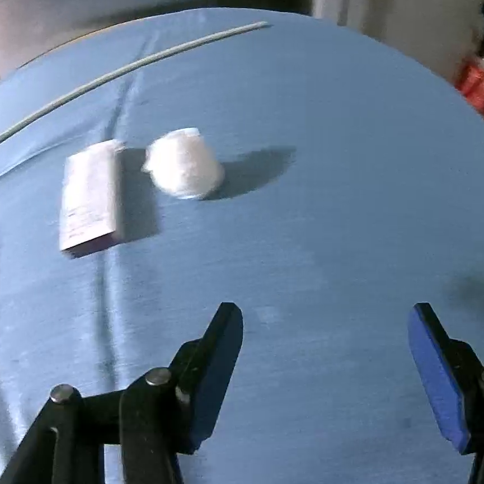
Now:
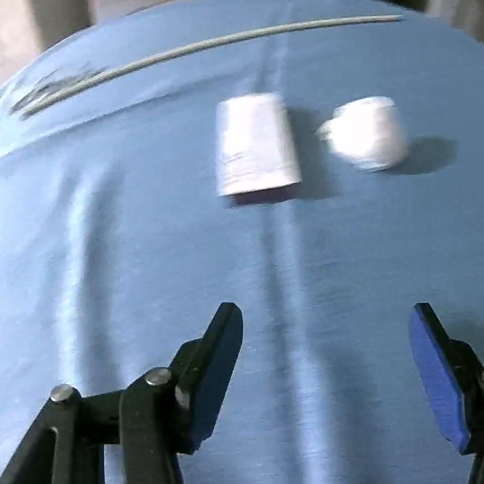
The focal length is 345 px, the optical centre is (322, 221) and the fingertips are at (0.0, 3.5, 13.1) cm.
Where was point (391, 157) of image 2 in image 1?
[201, 187]
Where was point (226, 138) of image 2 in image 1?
[67, 194]
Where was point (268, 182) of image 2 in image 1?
[94, 232]
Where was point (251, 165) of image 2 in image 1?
[84, 218]
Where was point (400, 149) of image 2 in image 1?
[211, 176]
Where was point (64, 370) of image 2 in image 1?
out of view
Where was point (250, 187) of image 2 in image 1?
[81, 239]
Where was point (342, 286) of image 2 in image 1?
[161, 319]
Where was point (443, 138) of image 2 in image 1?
[280, 149]
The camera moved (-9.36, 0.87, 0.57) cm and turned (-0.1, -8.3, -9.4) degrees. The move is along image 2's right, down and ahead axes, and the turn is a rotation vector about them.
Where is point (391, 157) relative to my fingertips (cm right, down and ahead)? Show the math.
Match in image 1: (201, 187)
Lens distortion: small
With the camera's turn undone = (201, 187) rotated by (0.1, 8.3, 9.4) degrees = (261, 173)
Parallax in x = 261 - 391 = -130 px
Pixels from centre = 261 - 322 = -61 px
Depth = (focal length * move right - pixels from centre * move ahead) / parallax = (345 * (-9.36) - (-61) * 0.57) / (-130) = (-3229.2 - (-34.77)) / (-130) = -3194.43 / (-130) = 24.6 cm
Right of the camera ~ 5.0 cm
Down from the camera ~ -4.7 cm
Offset = (right, down, depth) - fingertips = (5.0, -4.7, 24.6) - (0.0, 3.5, 13.1) = (5.0, -8.2, 11.5) cm
Between the fingers? no
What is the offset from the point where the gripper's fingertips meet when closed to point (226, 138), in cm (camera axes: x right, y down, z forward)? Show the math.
Match in image 1: (67, 194)
Lens distortion: too large to triangulate
Estimated depth ~ 24.2 cm
Right of the camera ~ -7.1 cm
Down from the camera ~ -6.1 cm
Offset = (right, down, depth) - fingertips = (-7.1, -6.1, 24.2) - (0.0, 3.5, 13.1) = (-7.1, -9.6, 11.1) cm
Between the fingers? no
